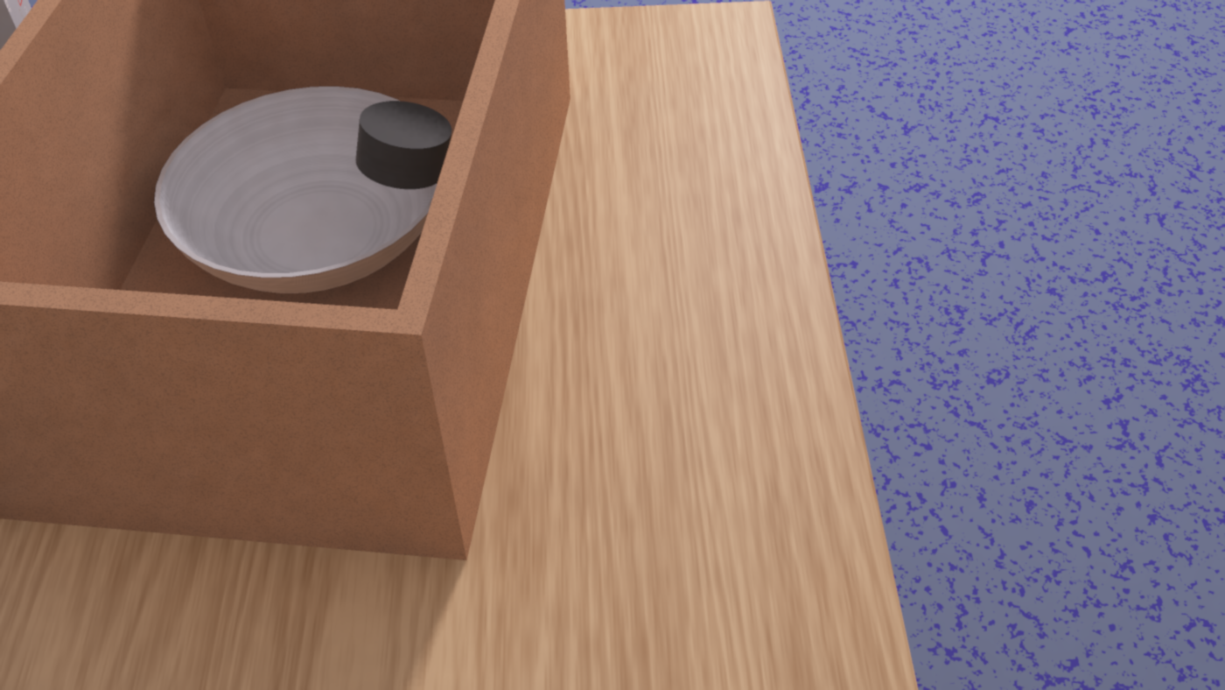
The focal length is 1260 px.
In terms of depth, which comes first from the camera: point x=1200, y=539 or the bowl seen at x=285, y=194?
Answer: the bowl seen at x=285, y=194
Find the distance between the cylinder seen at x=402, y=144 and the camera. (Unit: centimetres)
Answer: 71.4 cm
Are the camera and point x=213, y=220 separated by more than 40 cm? True or false?
Answer: true
From where this photo was taken, how far away is point x=199, y=114 (centimetres)?
Answer: 85.7 cm
How far is point x=647, y=353 from me, looking through this camera (centimetres)?
Answer: 72.5 cm
How far from the camera would you say point x=1179, y=320 is (centimetres)?
Answer: 166.8 cm
Length of the straight line joining the bowl seen at x=285, y=194 and point x=199, y=114 (centimetres)?
Answer: 10.3 cm
